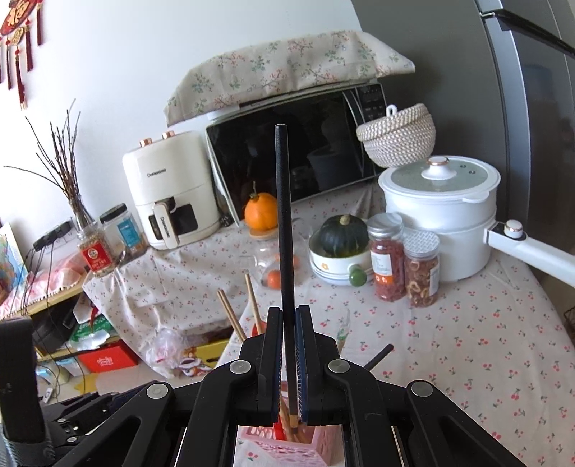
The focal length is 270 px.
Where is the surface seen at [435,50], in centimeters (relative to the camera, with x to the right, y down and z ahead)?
(39.4, -51.9, 50.6)

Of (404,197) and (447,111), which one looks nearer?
(404,197)

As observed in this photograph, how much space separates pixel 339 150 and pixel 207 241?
42.0 centimetres

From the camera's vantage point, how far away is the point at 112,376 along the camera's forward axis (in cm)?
82.9

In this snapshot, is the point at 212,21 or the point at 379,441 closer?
the point at 379,441

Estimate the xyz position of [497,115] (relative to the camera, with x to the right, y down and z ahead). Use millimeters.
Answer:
(485, -295, 430)

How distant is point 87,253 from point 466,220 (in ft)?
3.009

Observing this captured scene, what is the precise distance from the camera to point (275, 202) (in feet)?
1.744

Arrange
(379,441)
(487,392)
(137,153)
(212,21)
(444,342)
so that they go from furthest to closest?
(212,21) → (137,153) → (444,342) → (487,392) → (379,441)

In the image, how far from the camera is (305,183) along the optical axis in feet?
2.159

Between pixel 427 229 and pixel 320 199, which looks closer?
pixel 427 229

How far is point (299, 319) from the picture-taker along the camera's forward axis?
0.092 m

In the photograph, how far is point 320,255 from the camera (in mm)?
527

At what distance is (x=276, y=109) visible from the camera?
21.96 inches

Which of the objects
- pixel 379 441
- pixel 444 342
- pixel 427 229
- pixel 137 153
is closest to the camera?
pixel 379 441

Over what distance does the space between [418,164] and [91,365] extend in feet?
4.474

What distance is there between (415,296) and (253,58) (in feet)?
1.899

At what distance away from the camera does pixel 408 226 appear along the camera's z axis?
420 mm

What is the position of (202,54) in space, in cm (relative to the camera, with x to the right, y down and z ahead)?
(-29.7, -63.7, 71.4)

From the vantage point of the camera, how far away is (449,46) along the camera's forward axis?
451 mm

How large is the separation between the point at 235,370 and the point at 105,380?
119.5 centimetres

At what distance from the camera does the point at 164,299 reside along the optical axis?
27.24 inches

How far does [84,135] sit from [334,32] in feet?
2.923
